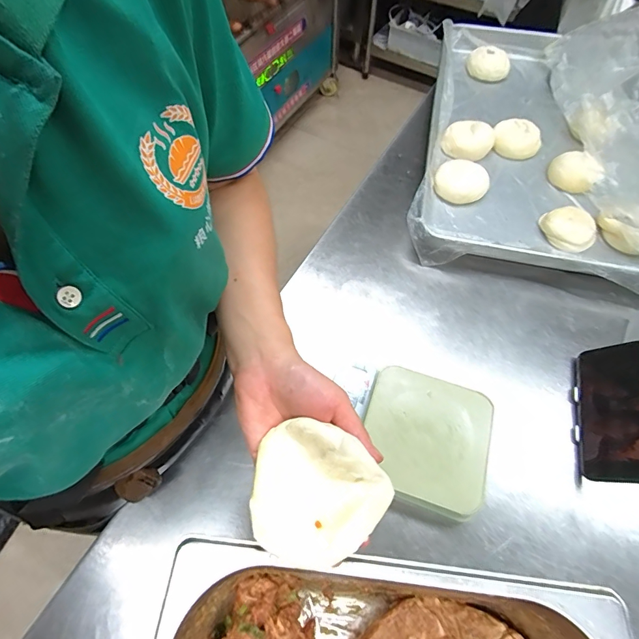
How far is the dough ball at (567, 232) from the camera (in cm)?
62.2
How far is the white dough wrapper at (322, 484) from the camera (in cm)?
28.6
